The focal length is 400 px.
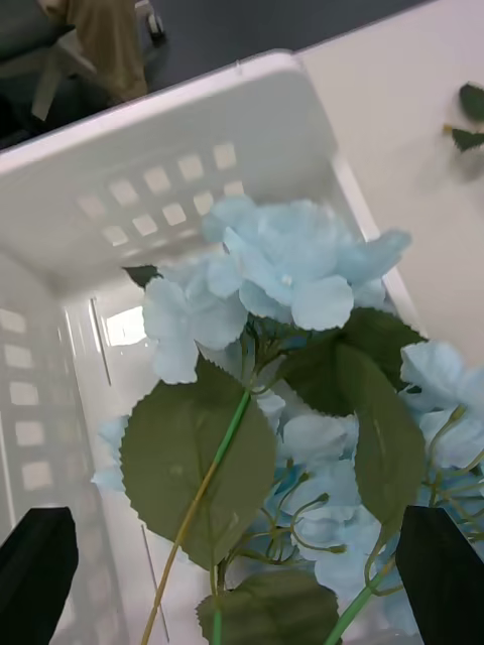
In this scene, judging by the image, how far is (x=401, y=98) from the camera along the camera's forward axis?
0.349 meters

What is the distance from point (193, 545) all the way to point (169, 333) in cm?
11.6

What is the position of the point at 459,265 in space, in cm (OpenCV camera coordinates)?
(17.0, -4.5, 30.5)

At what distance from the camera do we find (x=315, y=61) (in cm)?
37.1

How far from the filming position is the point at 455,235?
0.312m

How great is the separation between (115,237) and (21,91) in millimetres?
943

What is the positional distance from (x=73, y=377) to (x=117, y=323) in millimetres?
54

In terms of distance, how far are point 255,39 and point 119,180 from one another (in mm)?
1251

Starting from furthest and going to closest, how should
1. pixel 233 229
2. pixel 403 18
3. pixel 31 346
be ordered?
pixel 403 18
pixel 31 346
pixel 233 229

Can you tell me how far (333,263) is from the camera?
18.8 centimetres

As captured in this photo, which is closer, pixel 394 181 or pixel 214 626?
pixel 214 626

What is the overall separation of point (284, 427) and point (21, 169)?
22.4 cm

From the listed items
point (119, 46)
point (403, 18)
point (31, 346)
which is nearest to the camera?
point (31, 346)

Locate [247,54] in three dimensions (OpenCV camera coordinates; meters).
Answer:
(0.024, -0.831, 1.212)

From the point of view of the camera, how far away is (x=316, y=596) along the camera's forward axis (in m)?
0.252

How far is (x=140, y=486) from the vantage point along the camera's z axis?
0.220 metres

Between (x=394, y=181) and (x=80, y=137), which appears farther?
(x=394, y=181)

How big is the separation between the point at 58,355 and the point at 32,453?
0.273ft

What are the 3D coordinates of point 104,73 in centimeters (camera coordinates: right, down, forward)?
(-30.4, -56.1, 87.7)

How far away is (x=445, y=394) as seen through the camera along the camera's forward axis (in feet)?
0.633

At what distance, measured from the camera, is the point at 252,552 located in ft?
0.821

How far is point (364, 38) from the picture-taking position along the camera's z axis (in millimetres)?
370
